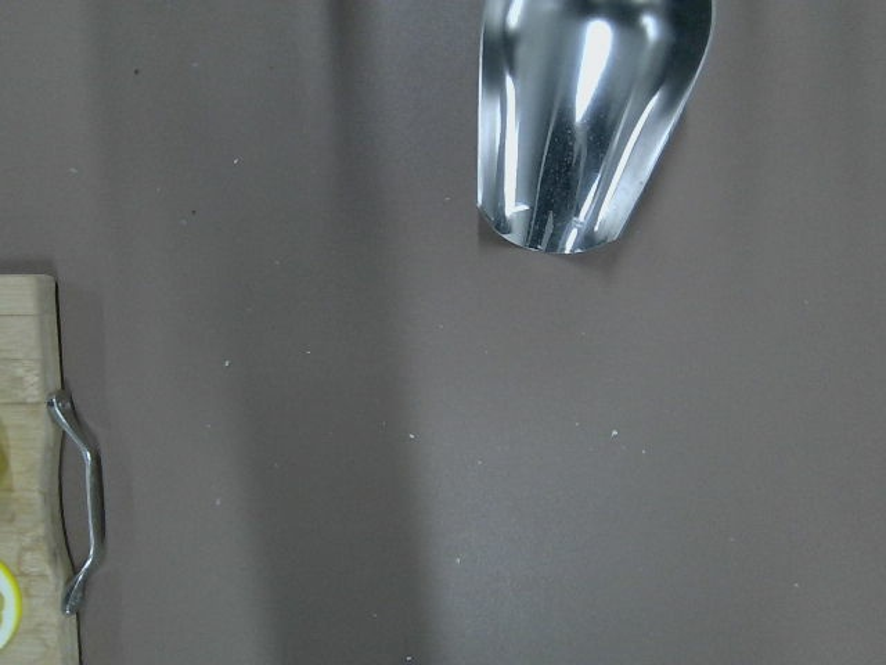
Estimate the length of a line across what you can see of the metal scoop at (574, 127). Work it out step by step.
Actual size ≈ 9.0 cm
Endpoints: (478, 127), (674, 127)
Size in pixels = 674 − 478 = 196 px
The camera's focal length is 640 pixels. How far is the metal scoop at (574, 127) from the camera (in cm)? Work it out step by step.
Depth = focal length × actual size ÷ size in pixels = 640 × 9.0 ÷ 196 = 29.4 cm
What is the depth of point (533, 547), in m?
0.332
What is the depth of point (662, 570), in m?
0.329
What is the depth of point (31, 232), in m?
0.335
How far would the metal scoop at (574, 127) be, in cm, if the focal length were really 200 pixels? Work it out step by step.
Depth = focal length × actual size ÷ size in pixels = 200 × 9.0 ÷ 196 = 9.2 cm
